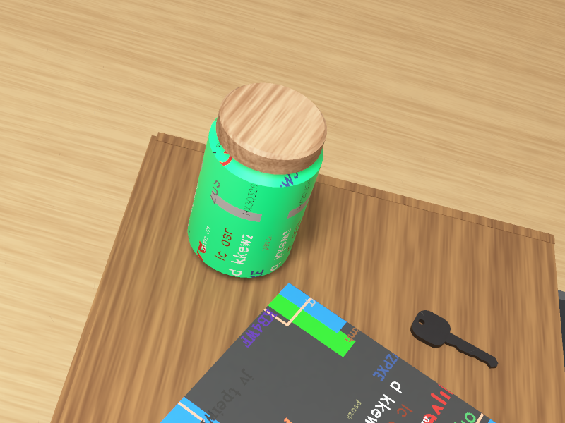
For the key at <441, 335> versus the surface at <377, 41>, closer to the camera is the key at <441, 335>.
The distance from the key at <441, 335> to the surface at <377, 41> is 78.6 cm.
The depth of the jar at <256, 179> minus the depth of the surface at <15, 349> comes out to -35.5 cm.
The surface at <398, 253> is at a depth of 59.6 cm.
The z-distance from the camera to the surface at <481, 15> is 137.8 cm.
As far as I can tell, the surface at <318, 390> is 49.5 cm from the camera.
